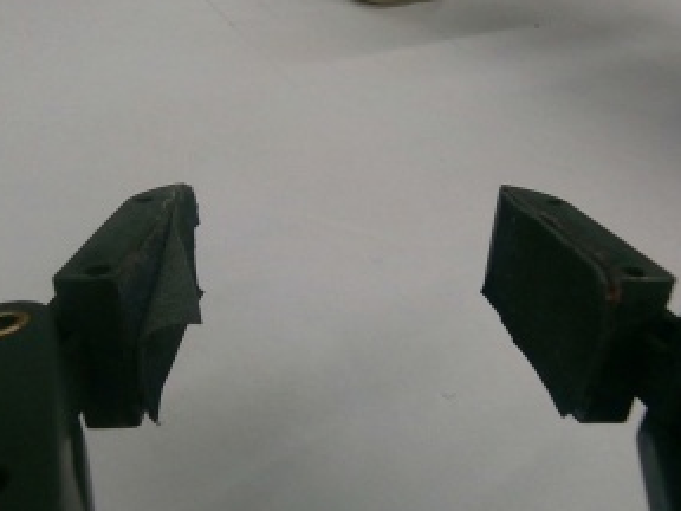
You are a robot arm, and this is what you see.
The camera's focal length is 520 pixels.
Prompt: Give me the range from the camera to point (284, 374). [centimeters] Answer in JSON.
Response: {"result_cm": 15.3}

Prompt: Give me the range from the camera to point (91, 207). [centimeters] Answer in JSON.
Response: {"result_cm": 18.1}

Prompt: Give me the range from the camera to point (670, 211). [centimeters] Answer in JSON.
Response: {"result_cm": 23.9}

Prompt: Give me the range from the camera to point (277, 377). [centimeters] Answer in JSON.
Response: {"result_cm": 15.1}

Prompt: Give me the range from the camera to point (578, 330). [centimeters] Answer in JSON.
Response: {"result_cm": 8.3}

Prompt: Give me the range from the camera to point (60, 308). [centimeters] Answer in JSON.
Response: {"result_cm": 7.3}

